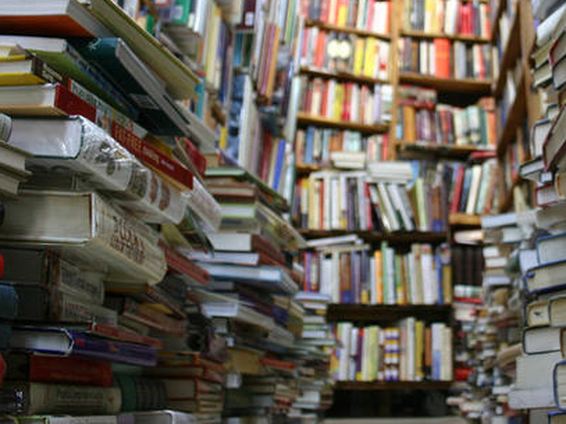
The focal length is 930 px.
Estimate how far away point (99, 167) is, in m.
1.220
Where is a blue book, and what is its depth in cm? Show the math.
Position in the image: (135, 84)
Endpoints: (93, 39), (184, 135)
Size in pixels = √((184 - 93)² + (135 - 39)²) = 132 px
Real size ≈ 20.0 cm
Distance = focal length × real size / size in pixels = 930 × 20.0 / 132 = 140.9 cm
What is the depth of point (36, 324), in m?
1.163
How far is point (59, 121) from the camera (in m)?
1.194
